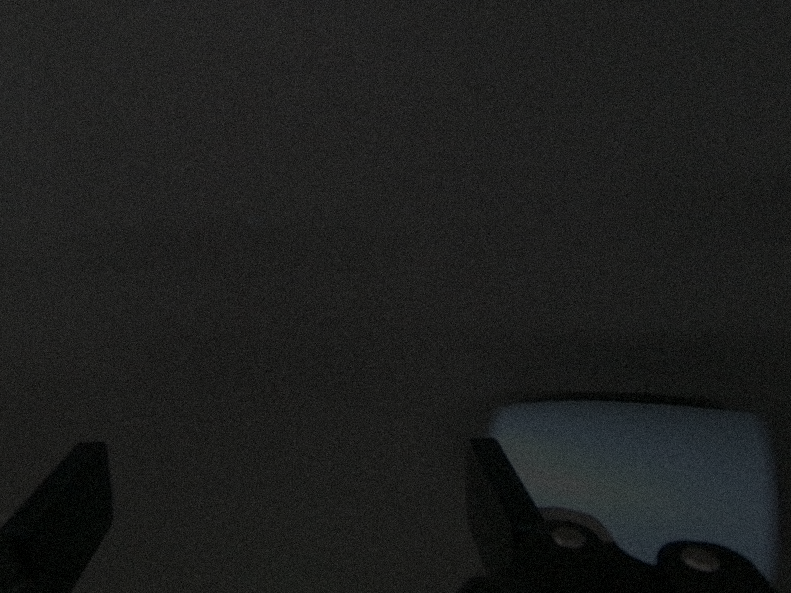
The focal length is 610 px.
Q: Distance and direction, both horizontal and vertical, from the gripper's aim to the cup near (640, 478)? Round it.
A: right by 14 centimeters; down by 4 centimeters
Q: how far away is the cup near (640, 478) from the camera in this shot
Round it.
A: approx. 25 centimeters
